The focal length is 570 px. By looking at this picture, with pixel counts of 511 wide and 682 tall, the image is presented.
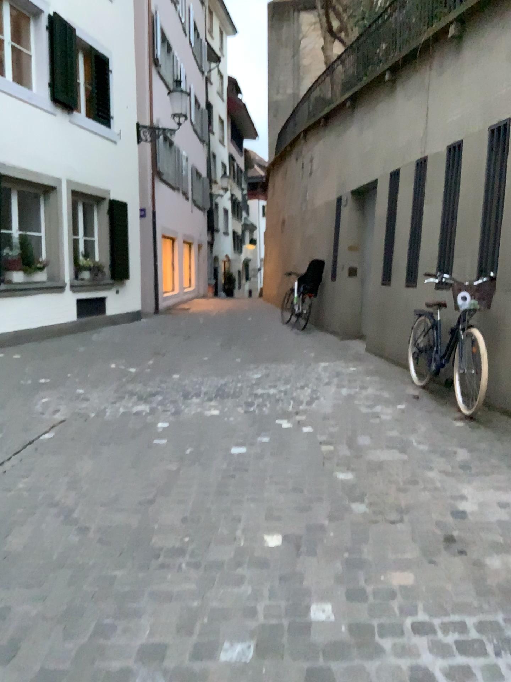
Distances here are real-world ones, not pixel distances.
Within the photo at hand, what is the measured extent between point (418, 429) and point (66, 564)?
115 inches

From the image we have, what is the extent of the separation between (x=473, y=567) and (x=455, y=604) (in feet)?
1.03

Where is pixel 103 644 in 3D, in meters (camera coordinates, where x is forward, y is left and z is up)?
(1.98, 0.52, -1.08)

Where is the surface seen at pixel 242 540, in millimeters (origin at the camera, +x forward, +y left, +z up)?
(2732, 58, -991)

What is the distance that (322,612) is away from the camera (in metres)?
2.14

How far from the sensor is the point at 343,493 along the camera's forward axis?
10.7 feet

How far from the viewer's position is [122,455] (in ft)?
13.3

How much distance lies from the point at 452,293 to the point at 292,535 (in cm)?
293

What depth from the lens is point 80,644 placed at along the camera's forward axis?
198cm

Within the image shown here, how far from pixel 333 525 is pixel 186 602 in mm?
922

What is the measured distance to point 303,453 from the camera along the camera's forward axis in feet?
13.2

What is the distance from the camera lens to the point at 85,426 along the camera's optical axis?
4.78 meters

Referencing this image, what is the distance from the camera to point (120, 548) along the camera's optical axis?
2.68 metres

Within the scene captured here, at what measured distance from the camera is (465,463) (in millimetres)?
3701

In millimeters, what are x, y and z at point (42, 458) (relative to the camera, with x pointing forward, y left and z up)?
(4055, 1505, -885)

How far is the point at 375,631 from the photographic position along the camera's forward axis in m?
2.02
